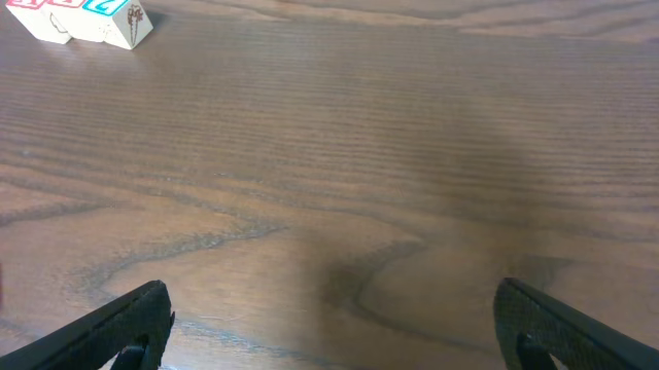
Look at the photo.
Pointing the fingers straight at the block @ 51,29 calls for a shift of 0.221 m left and 0.074 m up.
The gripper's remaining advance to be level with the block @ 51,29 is 0.218 m.
